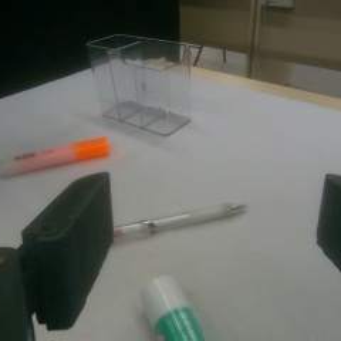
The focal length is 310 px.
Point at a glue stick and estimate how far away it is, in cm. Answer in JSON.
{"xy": [174, 316], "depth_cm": 17.6}
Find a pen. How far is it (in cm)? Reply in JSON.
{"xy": [178, 218], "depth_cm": 27.1}
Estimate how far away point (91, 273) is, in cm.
8.3
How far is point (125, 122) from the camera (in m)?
0.429
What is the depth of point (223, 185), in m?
0.313
